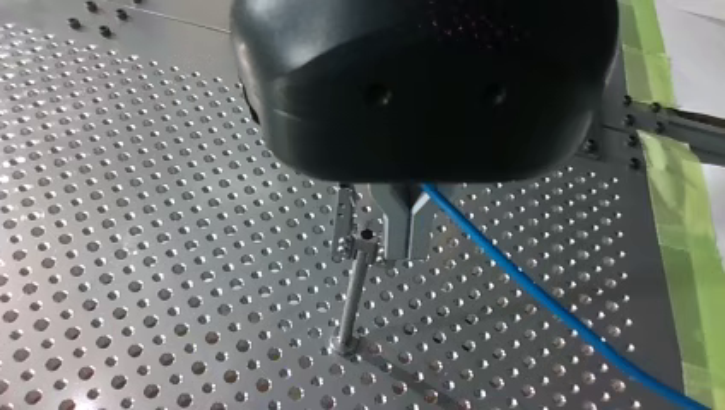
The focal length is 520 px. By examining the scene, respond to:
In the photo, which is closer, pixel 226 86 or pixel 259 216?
pixel 259 216

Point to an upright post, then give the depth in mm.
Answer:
[349, 299], 285 mm

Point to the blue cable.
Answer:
(549, 303)

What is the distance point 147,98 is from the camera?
1.448ft

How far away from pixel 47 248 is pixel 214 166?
0.127m

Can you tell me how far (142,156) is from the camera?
1.325ft

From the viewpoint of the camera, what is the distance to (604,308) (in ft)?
1.230

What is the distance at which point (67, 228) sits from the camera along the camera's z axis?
358 millimetres

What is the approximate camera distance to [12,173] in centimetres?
37.9

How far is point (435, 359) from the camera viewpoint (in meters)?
0.336

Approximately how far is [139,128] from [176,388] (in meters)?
0.220

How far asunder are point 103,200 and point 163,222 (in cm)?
4.8

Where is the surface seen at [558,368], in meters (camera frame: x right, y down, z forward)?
(0.125, 0.097, 0.344)

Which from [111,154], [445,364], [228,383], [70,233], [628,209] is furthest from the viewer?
[628,209]

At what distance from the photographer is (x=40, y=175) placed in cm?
38.1

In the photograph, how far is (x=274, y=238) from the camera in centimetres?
37.5

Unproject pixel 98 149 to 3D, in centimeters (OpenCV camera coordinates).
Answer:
(-21.0, -5.6, 40.5)

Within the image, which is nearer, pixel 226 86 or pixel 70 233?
pixel 70 233

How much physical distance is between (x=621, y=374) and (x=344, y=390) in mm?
184
